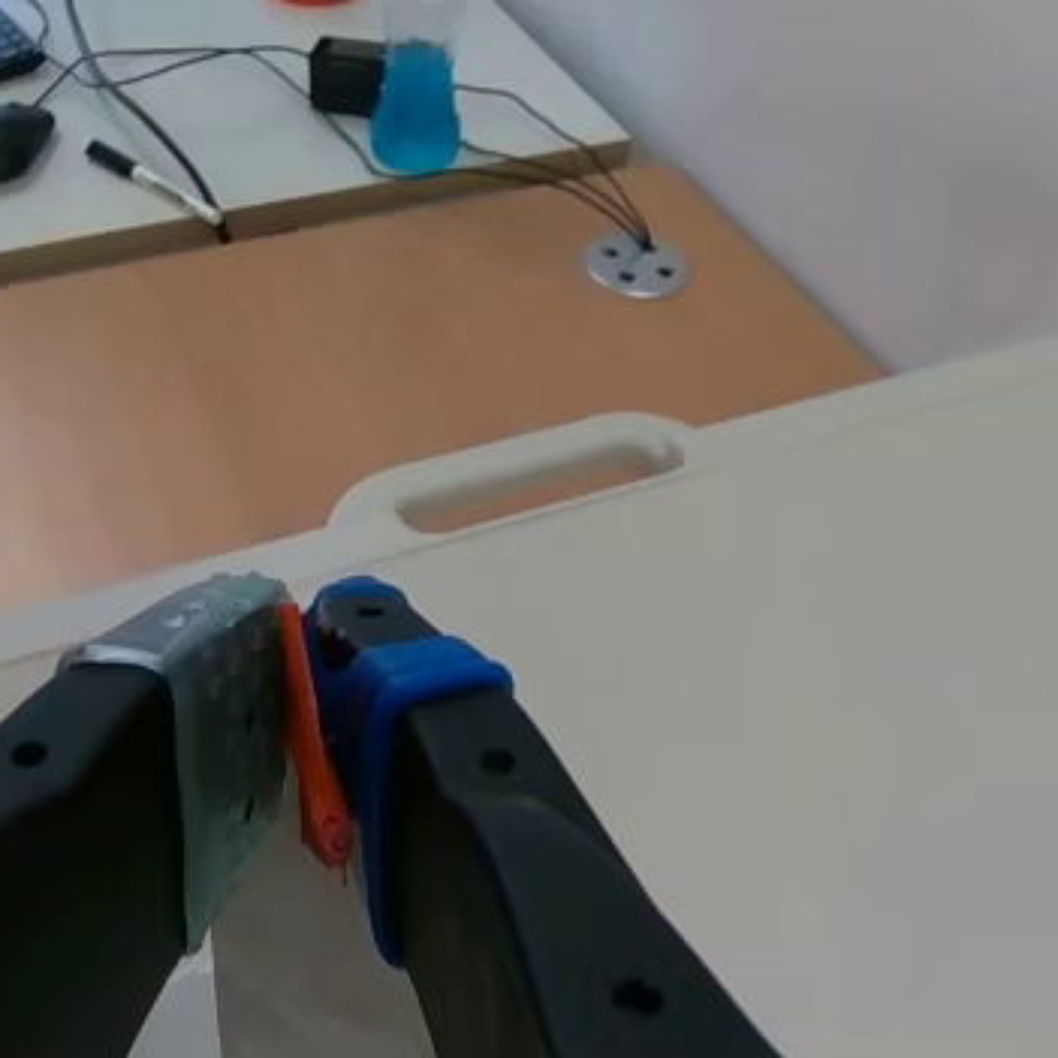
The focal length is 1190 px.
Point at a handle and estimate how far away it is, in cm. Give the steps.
Location: (646, 444)
Edges: (332, 520), (695, 429)
Apparent size = sqrt((695 - 332)^2 + (520 - 429)^2) = 374 px
Physical size ≈ 13.2 cm
Distance from the camera = focal length * physical size / apparent size = 1190 * 13.2 / 374 = 42.0 cm
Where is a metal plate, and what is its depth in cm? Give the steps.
Location: (640, 272)
Edges: (585, 256), (688, 278)
Apparent size = sqrt((688 - 585)^2 + (278 - 256)^2) = 105 px
Physical size ≈ 7.6 cm
Distance from the camera = focal length * physical size / apparent size = 1190 * 7.6 / 105 = 86.1 cm
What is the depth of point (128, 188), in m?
0.848
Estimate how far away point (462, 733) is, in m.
0.096
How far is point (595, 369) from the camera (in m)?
0.792
